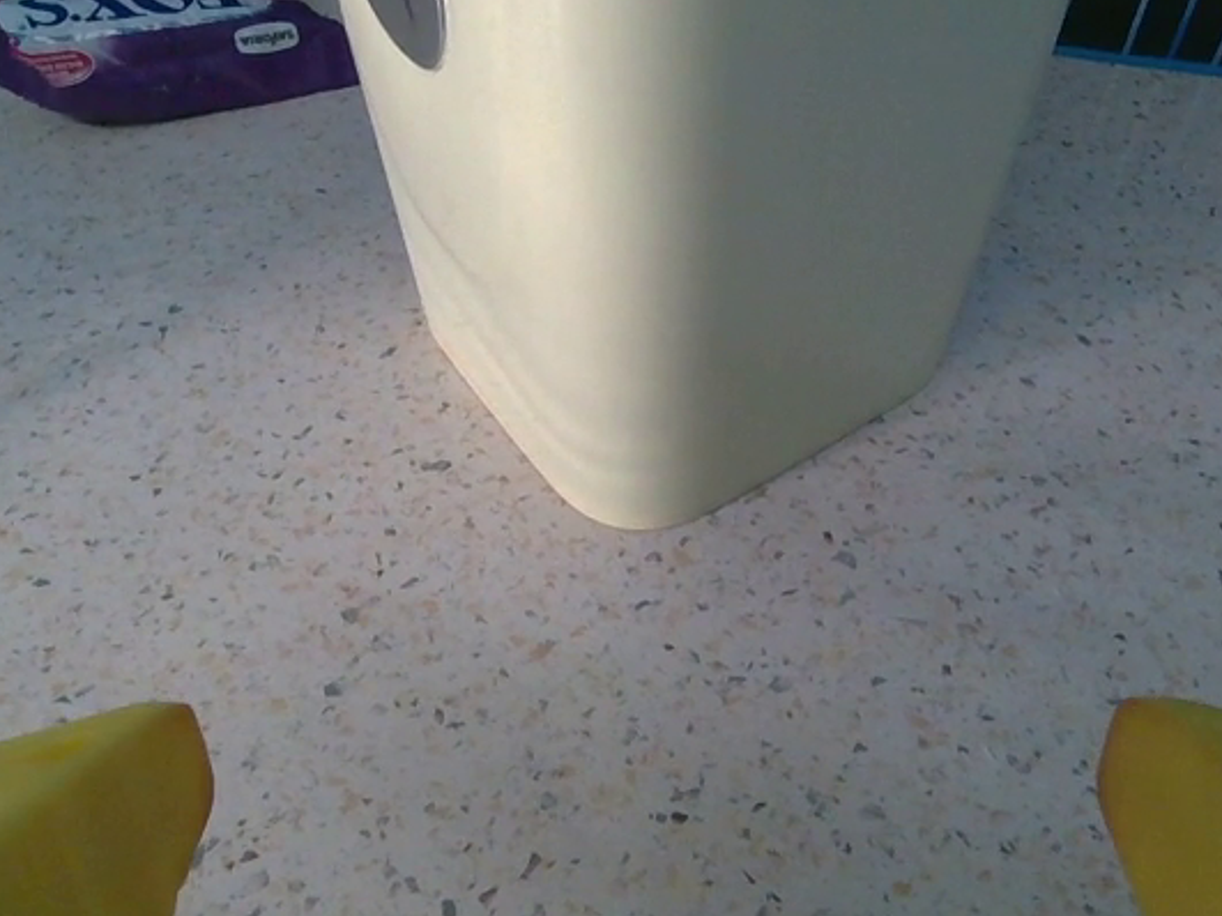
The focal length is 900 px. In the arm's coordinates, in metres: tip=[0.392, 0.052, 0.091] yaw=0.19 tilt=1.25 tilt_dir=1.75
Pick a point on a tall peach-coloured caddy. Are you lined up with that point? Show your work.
Tall peach-coloured caddy: pixel (705, 155)
Where the gripper would land if lowered straight down: below the image
Gap right in the image ~ 0.009 m
Gap up in the image ~ 0.082 m
Image right, in the arm's axes = (cos(yaw), sin(yaw)) = (cos(0.19), sin(0.19)) = (0.982, 0.189)
Image up, in the arm's axes = (-sin(yaw), cos(yaw)) = (-0.189, 0.982)
Move = gap right * image right + gap up * image up = 0.009 * (0.982, 0.189) + 0.082 * (-0.189, 0.982) = (-0.007, 0.082) m
New position = tip + move = (0.392, 0.052) + (-0.007, 0.082) = (0.385, 0.134) m
Length of the move = sqrt((-0.007)**2 + 0.082**2) = 0.082 m
Lined up (within 0.02 m)? 0.082 >= 0.02, so no
